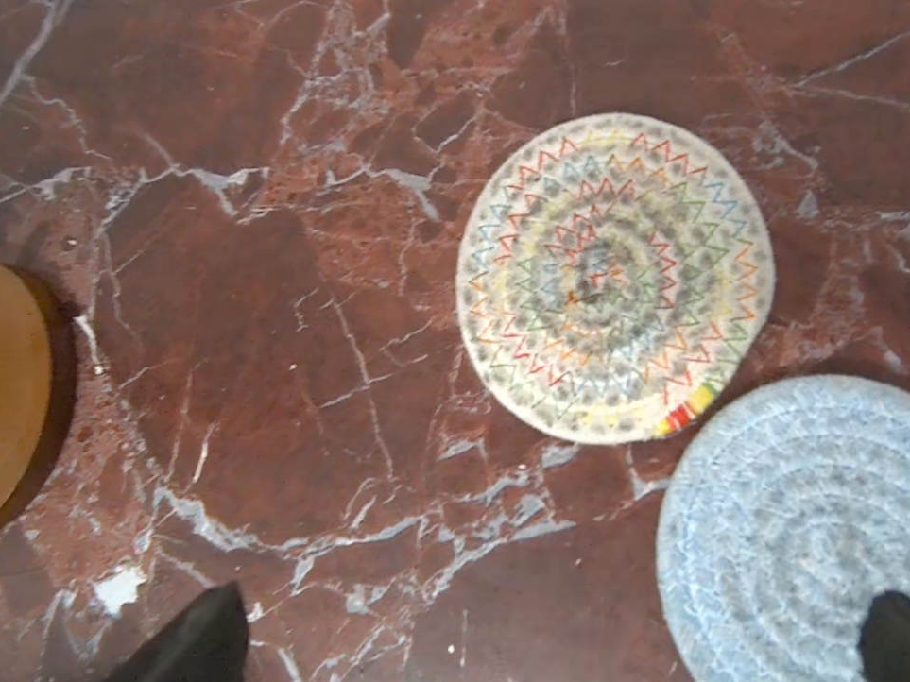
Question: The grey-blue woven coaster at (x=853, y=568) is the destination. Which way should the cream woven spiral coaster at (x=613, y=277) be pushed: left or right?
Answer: right

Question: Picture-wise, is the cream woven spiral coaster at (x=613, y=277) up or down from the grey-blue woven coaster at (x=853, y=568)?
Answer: up

